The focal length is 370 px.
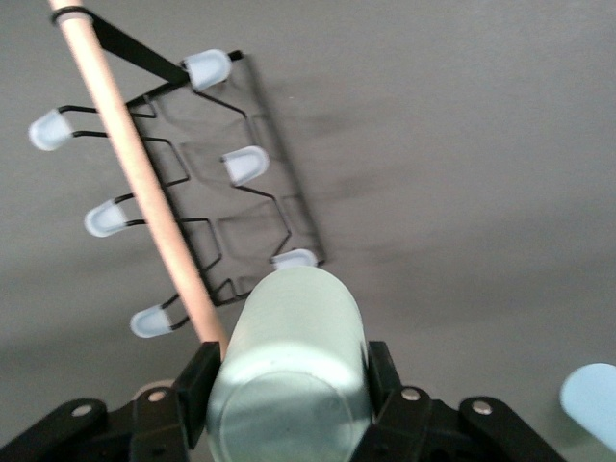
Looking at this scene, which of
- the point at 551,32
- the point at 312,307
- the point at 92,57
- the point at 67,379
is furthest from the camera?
the point at 67,379

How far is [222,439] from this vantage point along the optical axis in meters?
0.118

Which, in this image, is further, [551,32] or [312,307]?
[551,32]

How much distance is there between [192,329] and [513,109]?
16.08 inches

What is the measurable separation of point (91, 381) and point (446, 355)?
15.99 inches

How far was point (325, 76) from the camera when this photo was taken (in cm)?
36.5

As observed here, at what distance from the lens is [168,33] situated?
36.0 centimetres

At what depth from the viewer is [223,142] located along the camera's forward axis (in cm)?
37.8

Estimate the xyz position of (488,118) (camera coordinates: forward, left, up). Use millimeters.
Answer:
(370, -178, 114)

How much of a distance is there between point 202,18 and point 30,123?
0.676 feet

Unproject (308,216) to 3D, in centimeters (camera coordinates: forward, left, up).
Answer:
(39.0, 0.2, 1.7)

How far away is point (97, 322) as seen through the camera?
1.356 ft

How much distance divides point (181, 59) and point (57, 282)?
0.902 ft

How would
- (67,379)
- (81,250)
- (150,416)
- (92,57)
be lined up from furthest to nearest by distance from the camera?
(67,379) → (81,250) → (92,57) → (150,416)

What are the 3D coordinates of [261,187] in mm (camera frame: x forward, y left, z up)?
(385, 51, 47)

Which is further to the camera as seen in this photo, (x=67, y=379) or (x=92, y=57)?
(x=67, y=379)

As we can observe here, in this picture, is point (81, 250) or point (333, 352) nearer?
point (333, 352)

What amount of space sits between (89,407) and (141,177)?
13.5 centimetres

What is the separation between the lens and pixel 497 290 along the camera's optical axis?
402mm

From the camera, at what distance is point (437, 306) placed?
40.6cm

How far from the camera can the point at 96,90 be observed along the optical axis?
0.666 ft

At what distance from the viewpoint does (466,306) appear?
1.330 feet

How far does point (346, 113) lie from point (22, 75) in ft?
1.064
